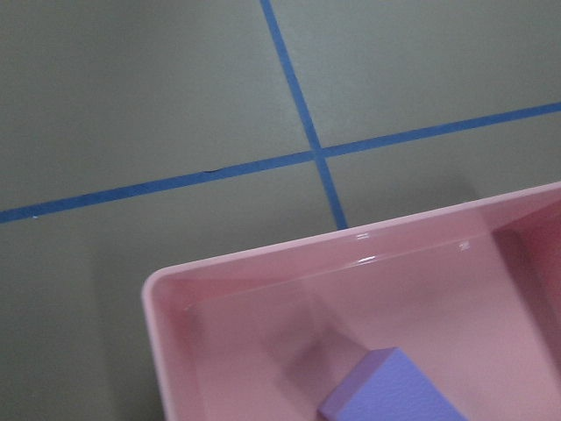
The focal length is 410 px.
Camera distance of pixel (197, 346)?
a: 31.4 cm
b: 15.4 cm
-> a
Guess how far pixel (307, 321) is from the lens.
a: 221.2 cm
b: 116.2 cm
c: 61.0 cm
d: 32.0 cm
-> d
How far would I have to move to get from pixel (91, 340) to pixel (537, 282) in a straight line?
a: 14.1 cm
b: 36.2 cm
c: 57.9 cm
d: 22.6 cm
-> b
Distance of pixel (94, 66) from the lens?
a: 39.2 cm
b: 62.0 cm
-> a
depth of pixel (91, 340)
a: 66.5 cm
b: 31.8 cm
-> b
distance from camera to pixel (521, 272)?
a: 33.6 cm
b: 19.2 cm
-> a
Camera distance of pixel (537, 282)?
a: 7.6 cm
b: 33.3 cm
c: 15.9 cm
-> b
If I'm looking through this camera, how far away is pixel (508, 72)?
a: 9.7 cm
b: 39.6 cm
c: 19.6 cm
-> b
